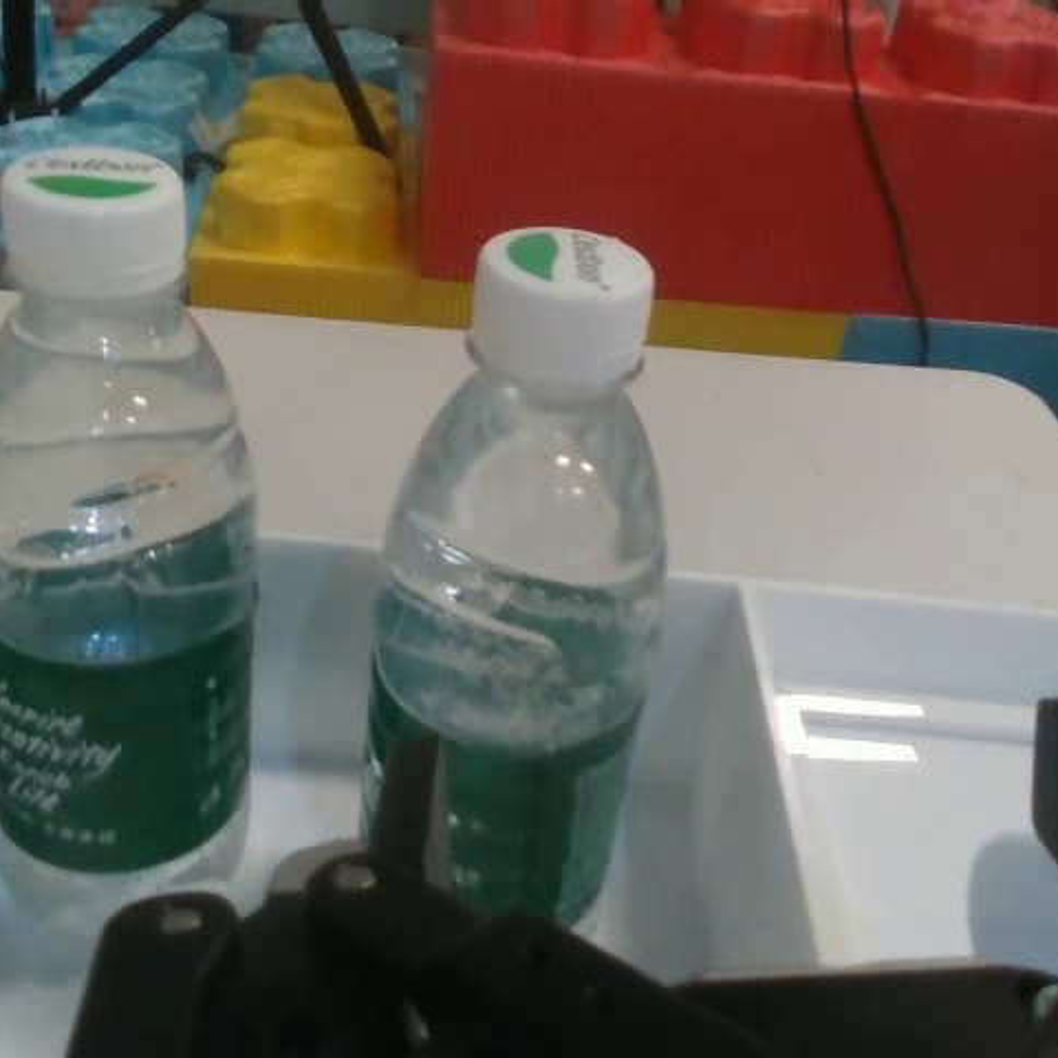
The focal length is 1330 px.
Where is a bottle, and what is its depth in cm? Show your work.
Location: (519, 611)
Edge pixels: (387, 550), (661, 590)
Size in pixels = sqrt((661 - 387)**2 + (590 - 550)**2) = 277 px
Actual size ~ 5.6 cm
Distance = focal length * actual size / size in pixels = 1330 * 5.6 / 277 = 26.9 cm
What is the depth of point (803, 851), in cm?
27.6
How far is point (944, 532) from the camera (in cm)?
53.0
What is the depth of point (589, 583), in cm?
25.4
